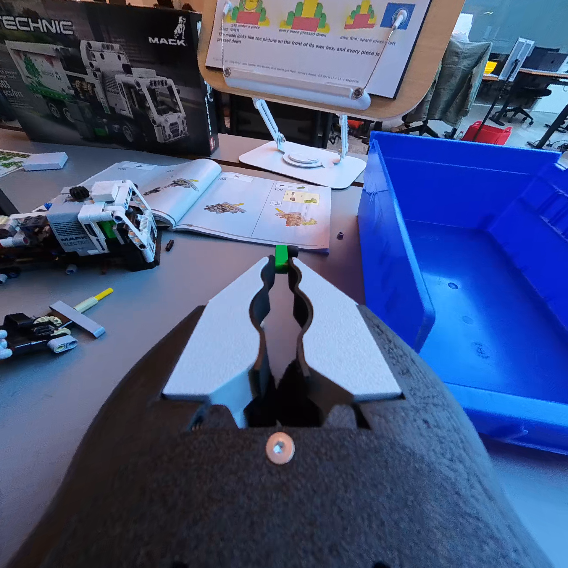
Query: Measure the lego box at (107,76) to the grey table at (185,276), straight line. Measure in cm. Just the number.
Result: 41
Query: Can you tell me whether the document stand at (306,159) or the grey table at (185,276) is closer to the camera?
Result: grey table
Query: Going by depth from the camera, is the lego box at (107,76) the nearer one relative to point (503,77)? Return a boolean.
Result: True
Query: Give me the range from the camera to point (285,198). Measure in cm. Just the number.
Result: 36
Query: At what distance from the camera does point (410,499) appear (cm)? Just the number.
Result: 4
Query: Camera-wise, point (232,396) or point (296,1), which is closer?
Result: point (232,396)
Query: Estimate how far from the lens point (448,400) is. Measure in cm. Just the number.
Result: 6
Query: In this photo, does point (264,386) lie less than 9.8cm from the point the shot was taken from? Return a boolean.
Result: False
